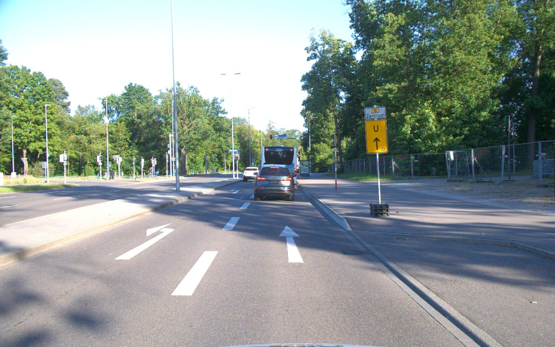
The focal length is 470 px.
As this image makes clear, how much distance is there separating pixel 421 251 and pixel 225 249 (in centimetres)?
366

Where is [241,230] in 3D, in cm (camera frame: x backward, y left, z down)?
(-1146, 100, 140)

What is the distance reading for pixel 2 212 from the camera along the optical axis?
15.7 meters

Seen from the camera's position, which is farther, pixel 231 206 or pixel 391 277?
pixel 231 206

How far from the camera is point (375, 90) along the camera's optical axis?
5302cm

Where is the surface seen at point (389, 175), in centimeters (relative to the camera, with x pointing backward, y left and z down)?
(-4256, -981, 40)

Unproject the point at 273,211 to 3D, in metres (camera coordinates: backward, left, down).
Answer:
(-16.41, 0.30, 1.37)

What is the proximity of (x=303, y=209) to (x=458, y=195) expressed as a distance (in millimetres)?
6279

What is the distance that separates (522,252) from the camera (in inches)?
303

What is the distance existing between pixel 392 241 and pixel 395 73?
130 feet

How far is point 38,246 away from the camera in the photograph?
8262 mm

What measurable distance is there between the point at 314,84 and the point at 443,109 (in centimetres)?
2726

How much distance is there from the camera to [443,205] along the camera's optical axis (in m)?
15.1

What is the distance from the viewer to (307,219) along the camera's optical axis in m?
14.2

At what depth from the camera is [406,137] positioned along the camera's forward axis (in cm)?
4224

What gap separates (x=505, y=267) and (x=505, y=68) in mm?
54111

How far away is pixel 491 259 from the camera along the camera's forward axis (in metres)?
7.45

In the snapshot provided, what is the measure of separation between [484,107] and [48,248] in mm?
39867

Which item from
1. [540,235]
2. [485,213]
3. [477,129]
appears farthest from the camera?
[477,129]

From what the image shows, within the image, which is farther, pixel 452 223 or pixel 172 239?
pixel 452 223

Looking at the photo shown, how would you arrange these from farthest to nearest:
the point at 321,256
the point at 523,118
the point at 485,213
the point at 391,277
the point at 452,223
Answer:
1. the point at 523,118
2. the point at 485,213
3. the point at 452,223
4. the point at 321,256
5. the point at 391,277

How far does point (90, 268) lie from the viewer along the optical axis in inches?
275

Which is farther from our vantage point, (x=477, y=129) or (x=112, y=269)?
(x=477, y=129)
